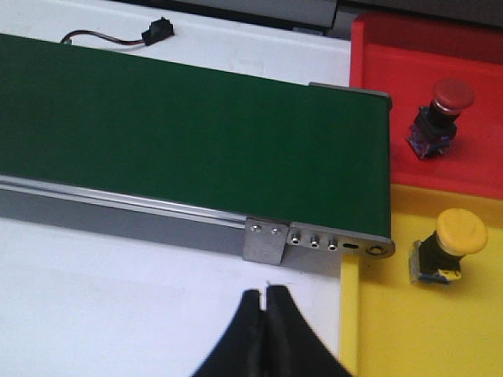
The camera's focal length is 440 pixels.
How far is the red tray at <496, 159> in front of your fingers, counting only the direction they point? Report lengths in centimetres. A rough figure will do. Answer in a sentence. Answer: The forward offset of the red tray at <496, 159> from the gripper's fingertips along the gripper's pointing direction is 36 cm.
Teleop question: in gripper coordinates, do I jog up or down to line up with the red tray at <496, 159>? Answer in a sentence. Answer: In gripper coordinates, the vertical direction toward the red tray at <496, 159> is down.
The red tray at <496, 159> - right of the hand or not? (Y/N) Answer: Y
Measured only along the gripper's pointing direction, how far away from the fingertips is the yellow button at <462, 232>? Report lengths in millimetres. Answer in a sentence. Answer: Moving straight along its axis, the tool tip reaches the level of the yellow button at <462, 232> after 202 mm.
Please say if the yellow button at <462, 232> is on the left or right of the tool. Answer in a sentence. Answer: In this image, the yellow button at <462, 232> sits on the gripper's right.
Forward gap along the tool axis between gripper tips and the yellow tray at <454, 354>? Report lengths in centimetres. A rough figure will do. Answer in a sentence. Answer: For the fingertips to be even with the yellow tray at <454, 354>, the arm must advance 19 cm.
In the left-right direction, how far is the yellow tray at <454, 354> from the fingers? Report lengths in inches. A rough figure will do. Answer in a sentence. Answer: The left-right offset of the yellow tray at <454, 354> with respect to the end effector is 6 in to the right.
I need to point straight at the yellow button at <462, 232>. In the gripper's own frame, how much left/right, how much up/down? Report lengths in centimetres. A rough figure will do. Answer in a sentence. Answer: The sideways and vertical offset from the gripper's axis to the yellow button at <462, 232> is 15 cm to the right and 6 cm down.
